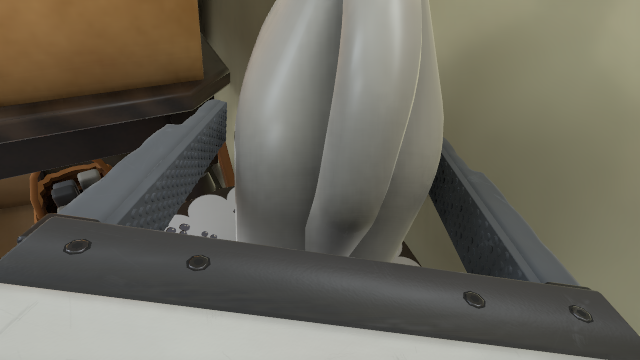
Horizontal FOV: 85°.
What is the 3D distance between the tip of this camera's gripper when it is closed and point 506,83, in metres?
0.17

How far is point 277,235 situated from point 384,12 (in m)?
0.09

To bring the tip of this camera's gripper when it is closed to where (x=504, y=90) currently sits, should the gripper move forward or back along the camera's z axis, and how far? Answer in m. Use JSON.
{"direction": "forward", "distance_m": 0.070}

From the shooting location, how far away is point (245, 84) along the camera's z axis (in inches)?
5.27

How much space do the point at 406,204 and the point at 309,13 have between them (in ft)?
0.24

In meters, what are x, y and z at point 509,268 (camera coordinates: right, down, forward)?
(0.059, 0.028, 0.110)

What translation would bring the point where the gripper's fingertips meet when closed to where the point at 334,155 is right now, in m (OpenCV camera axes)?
(0.000, 0.019, -0.115)

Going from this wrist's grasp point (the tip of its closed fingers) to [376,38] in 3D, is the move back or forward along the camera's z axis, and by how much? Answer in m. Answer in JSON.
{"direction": "back", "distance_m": 0.127}

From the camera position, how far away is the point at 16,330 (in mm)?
53

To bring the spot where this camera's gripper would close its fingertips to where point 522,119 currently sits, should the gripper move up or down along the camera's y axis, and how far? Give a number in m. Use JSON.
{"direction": "up", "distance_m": 0.021}

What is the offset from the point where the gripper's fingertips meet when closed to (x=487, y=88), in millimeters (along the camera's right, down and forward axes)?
(134, -50, 82)

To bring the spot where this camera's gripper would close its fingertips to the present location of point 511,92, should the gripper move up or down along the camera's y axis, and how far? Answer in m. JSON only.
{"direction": "up", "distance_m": 0.043}

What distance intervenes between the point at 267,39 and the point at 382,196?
0.244ft

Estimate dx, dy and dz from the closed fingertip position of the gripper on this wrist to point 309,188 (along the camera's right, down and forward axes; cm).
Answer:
(-0.7, 2.8, -8.8)

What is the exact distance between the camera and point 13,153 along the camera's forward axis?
0.32m

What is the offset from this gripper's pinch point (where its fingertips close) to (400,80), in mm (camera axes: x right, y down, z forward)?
(15, 2, -126)

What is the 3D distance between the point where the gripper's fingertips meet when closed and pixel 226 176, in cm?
62.9

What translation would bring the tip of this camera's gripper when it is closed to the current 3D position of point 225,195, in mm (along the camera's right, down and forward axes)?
(-96, 41, 137)

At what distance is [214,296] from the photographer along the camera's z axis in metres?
0.07

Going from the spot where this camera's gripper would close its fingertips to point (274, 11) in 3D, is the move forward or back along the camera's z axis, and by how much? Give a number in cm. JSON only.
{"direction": "back", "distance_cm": 6.5}
